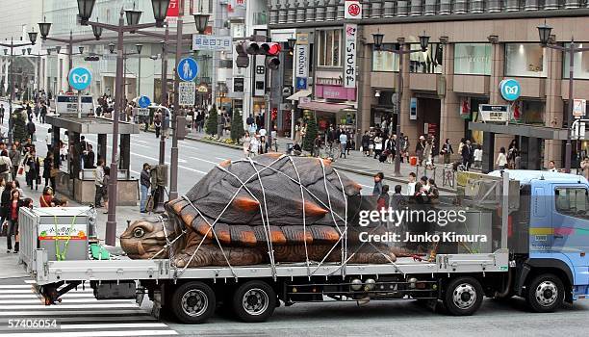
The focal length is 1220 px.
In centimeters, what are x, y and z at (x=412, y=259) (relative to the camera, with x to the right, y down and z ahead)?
(217, 168, 2255)

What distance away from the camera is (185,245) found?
21656 millimetres

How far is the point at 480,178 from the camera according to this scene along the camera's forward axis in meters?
23.6

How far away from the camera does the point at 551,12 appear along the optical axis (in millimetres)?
57781

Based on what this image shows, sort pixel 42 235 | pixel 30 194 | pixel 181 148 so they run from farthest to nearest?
pixel 181 148, pixel 30 194, pixel 42 235

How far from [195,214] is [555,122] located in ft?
124

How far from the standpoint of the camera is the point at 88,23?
99.9 ft

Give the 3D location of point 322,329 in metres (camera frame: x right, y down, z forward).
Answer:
(0.50, 2.81, 21.34)

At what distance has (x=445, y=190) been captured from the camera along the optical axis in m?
48.7

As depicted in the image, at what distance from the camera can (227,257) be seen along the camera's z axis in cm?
2139

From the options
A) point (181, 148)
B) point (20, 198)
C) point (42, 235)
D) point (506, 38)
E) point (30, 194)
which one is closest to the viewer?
point (42, 235)

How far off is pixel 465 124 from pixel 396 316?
44.5 m

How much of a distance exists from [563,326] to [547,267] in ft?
4.73

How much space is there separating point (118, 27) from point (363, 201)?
11377 millimetres

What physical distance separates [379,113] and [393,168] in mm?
14143

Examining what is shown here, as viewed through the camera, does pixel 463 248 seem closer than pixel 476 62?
Yes

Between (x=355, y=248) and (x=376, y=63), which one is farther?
(x=376, y=63)

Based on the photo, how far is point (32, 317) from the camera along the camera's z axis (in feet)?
71.8

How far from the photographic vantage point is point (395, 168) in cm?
5931

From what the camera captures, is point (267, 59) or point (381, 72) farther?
point (381, 72)

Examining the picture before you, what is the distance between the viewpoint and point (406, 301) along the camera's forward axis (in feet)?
81.0

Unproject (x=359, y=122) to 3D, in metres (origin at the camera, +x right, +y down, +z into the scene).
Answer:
(4.10, -2.88, 77.19)

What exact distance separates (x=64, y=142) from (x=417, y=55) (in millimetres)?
21813
